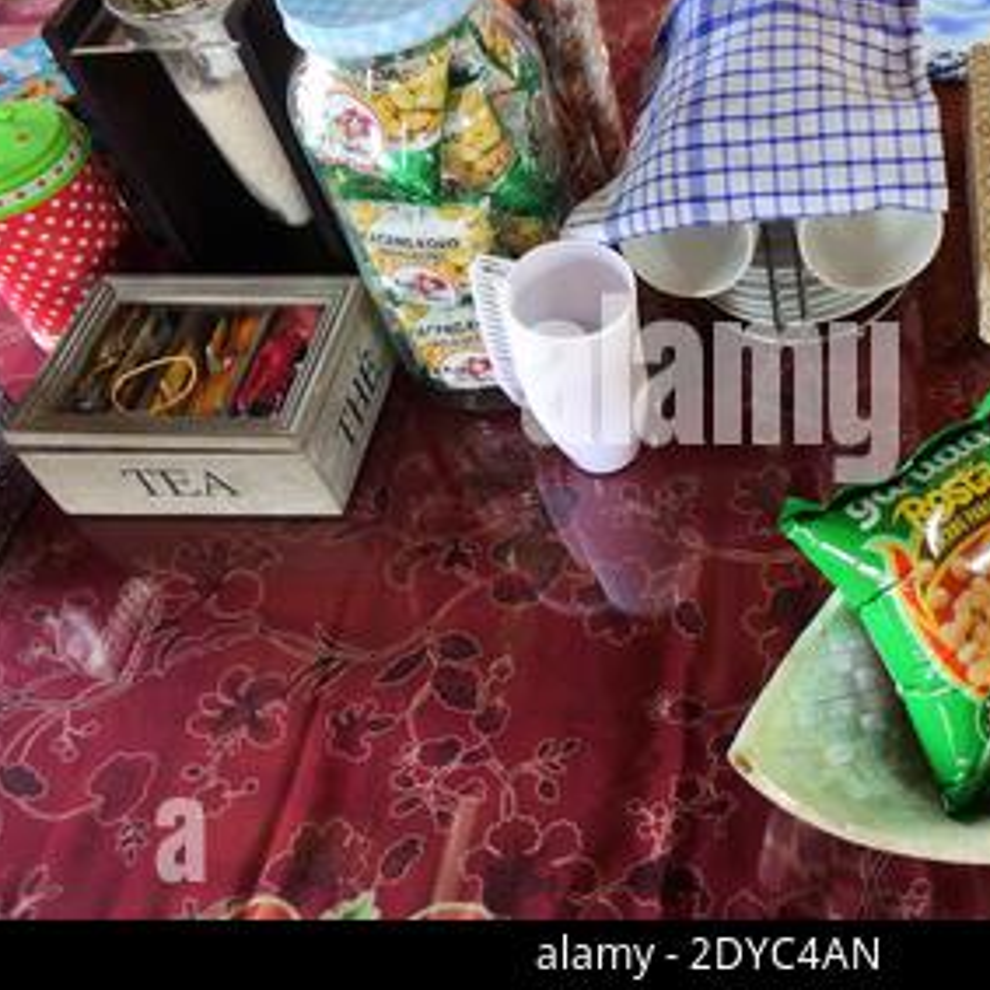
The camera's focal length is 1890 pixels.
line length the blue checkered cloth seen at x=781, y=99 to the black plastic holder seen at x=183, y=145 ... 35.5 cm.
